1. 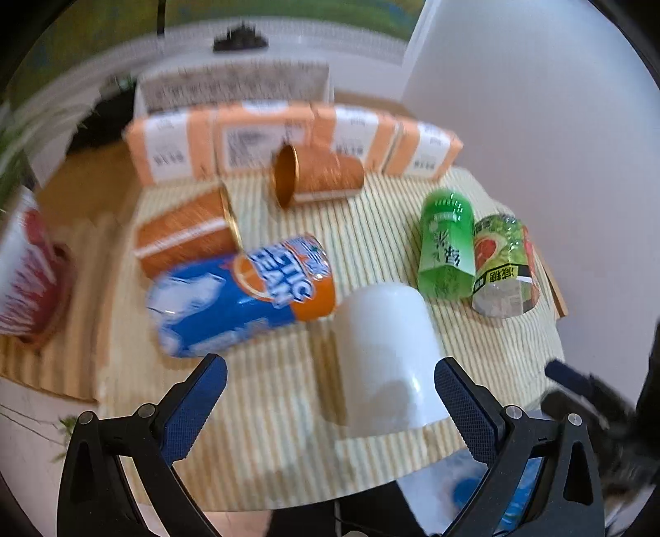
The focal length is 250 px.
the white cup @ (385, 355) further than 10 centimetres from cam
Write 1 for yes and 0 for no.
1
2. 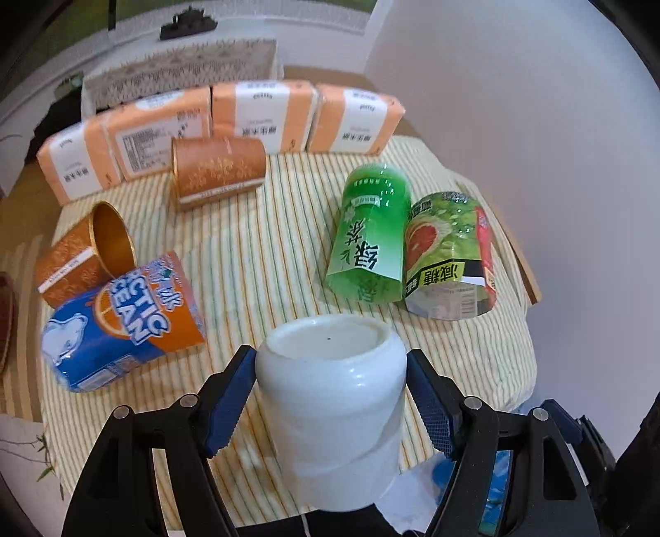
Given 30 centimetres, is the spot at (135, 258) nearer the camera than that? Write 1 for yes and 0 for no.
1
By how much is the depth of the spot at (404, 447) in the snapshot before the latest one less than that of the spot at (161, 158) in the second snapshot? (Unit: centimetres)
2.9
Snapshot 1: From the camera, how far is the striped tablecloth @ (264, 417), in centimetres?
17.0
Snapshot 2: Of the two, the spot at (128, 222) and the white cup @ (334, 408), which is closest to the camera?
white cup @ (334, 408)
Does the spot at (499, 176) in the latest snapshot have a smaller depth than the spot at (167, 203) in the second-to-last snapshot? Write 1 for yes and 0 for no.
0
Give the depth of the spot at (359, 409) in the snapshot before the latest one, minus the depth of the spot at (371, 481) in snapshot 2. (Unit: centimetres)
4.9
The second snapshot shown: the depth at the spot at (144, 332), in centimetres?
11.5
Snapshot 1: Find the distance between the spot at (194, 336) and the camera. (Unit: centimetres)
13.9
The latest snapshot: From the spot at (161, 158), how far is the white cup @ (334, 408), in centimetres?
28.5
